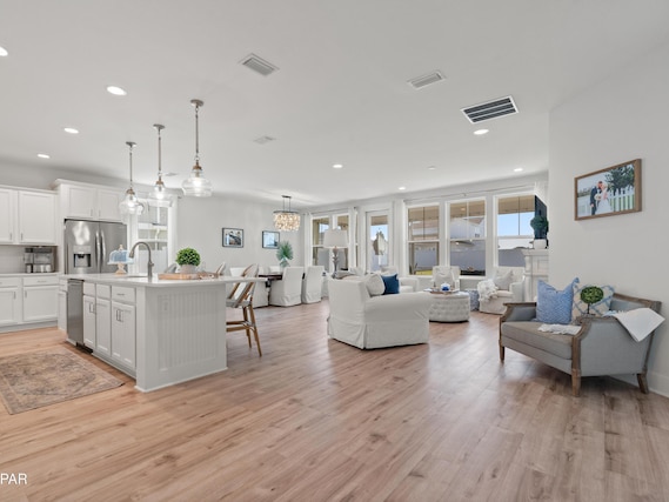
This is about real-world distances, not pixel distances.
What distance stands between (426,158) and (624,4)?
3.42m

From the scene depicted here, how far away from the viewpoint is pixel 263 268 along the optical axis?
9387 mm

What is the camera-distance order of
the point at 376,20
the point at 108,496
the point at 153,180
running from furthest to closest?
the point at 153,180
the point at 376,20
the point at 108,496

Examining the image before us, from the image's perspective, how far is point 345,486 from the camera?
68.7 inches

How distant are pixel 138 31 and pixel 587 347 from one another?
165 inches

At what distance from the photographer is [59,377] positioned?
125 inches

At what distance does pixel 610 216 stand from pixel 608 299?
0.78m

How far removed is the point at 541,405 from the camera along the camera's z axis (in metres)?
2.74

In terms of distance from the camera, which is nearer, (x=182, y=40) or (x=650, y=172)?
(x=182, y=40)

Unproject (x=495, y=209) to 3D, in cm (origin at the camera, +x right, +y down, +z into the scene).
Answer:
(350, -90, 774)

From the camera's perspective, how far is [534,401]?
2797 millimetres

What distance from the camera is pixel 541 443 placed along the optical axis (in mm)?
2178

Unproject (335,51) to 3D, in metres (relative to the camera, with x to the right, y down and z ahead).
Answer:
(0.00, -1.56, 2.71)

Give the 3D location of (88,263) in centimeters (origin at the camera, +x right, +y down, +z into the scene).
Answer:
(-422, 22, 575)

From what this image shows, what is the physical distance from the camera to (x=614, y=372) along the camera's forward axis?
2.92m

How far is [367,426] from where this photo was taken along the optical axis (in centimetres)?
236

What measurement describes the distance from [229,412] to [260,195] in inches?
274

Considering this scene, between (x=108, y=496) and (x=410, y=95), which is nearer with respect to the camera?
(x=108, y=496)

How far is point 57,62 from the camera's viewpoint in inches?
108

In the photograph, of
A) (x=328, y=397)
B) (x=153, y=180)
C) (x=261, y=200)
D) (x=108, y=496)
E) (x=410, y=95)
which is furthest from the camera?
(x=261, y=200)

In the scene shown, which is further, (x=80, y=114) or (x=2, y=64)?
(x=80, y=114)

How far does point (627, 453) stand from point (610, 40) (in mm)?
2883

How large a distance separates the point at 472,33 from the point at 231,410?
3274 millimetres
